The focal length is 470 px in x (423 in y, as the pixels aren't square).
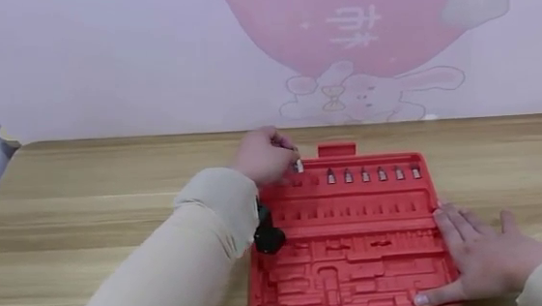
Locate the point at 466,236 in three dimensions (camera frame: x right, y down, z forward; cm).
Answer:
(21.1, 9.8, 48.1)

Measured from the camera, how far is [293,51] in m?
0.58

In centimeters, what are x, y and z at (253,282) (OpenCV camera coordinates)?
(-1.9, 15.5, 49.7)

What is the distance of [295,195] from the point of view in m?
0.59

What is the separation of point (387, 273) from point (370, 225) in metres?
0.07

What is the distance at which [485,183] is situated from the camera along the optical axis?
0.57 m

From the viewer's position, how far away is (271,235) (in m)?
0.48

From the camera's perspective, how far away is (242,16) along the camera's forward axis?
543 millimetres

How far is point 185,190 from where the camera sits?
17.27 inches

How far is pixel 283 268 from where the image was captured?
505 millimetres

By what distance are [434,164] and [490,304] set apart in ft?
0.72

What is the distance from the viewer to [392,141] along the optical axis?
657mm

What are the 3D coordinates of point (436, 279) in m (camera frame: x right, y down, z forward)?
(0.181, 0.152, 0.484)

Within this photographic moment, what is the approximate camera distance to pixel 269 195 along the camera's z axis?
0.60m
